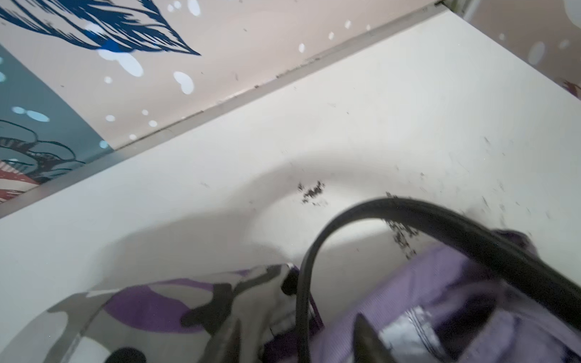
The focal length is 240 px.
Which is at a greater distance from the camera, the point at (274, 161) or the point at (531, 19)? The point at (531, 19), I'd say.
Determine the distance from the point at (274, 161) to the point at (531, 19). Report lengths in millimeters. That's roughly 426 millimetres.
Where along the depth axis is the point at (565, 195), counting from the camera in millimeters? I'd say 233 millimetres.
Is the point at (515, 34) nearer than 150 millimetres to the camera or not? No
